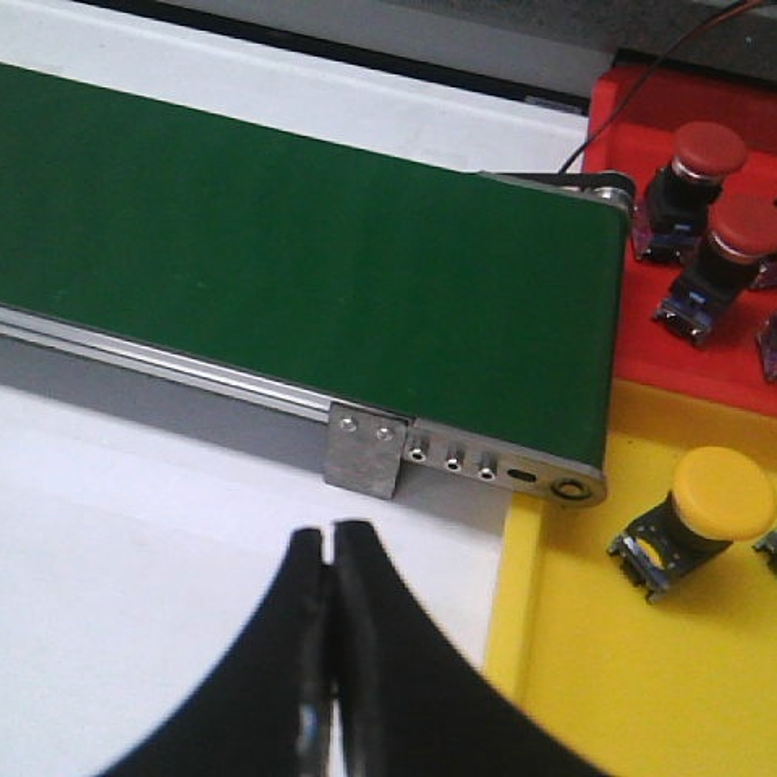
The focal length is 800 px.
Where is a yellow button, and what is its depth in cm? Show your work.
Position in the image: (724, 497)
Endpoints: (672, 493), (772, 493)
Size in the image = 772 − 672 = 100 px
Actual size ≈ 3.6 cm
Depth = focal length × actual size / size in the image = 800 × 3.6 / 100 = 28.8 cm
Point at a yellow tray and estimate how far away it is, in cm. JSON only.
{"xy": [721, 679], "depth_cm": 33.5}
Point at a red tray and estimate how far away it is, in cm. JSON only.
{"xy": [774, 122], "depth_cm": 50.9}
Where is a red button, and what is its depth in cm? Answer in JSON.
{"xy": [709, 149], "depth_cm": 41.0}
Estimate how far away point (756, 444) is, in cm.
38.5
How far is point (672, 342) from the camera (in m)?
0.43
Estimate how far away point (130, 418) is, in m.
0.40
